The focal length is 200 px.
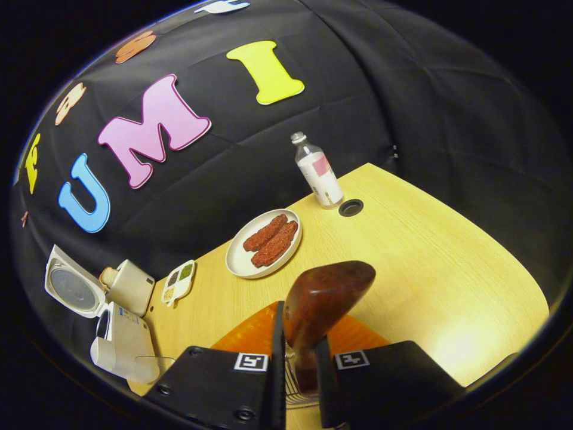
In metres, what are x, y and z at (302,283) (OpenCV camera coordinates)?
(0.006, 0.030, 0.068)

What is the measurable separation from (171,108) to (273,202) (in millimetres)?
501

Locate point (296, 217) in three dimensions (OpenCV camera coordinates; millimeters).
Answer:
(21, 5, 404)

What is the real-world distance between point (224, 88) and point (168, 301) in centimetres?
72.6

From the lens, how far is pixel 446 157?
450mm

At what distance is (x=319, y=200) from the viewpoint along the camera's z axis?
403 millimetres

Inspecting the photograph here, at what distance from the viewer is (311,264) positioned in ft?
1.014

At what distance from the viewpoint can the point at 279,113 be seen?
504 millimetres

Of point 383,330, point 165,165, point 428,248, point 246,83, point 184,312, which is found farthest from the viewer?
point 165,165

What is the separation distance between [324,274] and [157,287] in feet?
2.468

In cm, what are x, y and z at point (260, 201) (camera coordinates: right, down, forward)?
(-8.6, -5.0, 62.4)

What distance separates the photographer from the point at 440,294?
14.8 centimetres

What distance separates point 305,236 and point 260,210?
11.68 inches

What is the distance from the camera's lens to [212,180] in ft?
1.821

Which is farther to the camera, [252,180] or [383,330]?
[252,180]

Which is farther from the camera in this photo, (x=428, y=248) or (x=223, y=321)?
(x=223, y=321)

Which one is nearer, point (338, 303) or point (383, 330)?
point (338, 303)

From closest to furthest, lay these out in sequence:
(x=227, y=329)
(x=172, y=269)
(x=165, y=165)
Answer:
1. (x=227, y=329)
2. (x=165, y=165)
3. (x=172, y=269)

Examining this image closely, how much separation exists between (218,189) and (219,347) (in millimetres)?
558

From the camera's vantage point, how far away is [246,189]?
1.949 feet

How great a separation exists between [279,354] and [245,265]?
33.3 cm

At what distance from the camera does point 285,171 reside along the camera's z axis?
0.595 metres

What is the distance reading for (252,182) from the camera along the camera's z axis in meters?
0.589
